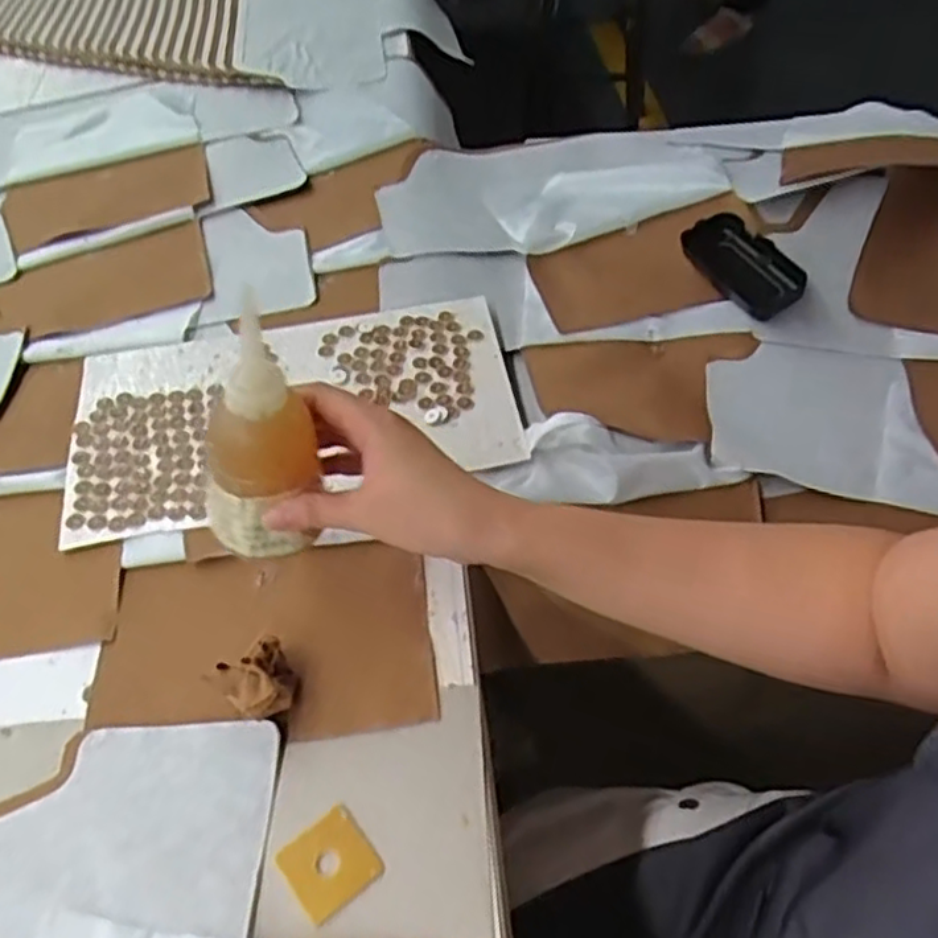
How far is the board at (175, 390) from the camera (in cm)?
62.1
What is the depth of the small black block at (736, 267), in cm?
67.2
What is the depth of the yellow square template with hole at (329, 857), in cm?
43.0
